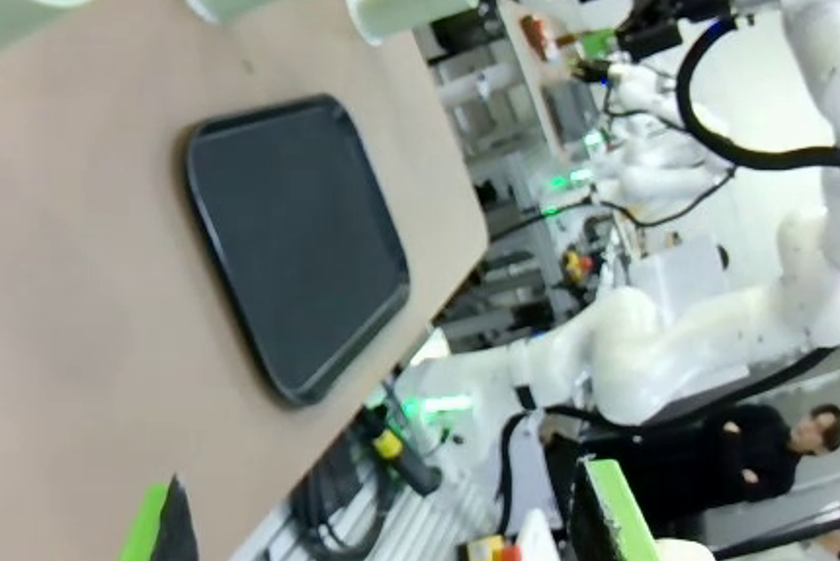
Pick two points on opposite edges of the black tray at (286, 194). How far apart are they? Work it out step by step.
Actual span ~ 26.0 cm
Edge pixels: (253, 113), (350, 360)
Apparent span = sqrt((350 - 253)**2 + (360 - 113)**2) = 265 px
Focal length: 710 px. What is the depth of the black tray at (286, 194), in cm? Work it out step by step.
Distance = focal length * actual span / apparent span = 710 * 26.0 / 265 = 69.7 cm
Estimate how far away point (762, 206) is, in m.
4.182
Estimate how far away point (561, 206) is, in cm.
242.0
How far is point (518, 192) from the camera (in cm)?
252.6
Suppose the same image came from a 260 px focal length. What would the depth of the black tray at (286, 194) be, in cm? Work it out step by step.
Distance = focal length * actual span / apparent span = 260 * 26.0 / 265 = 25.5 cm
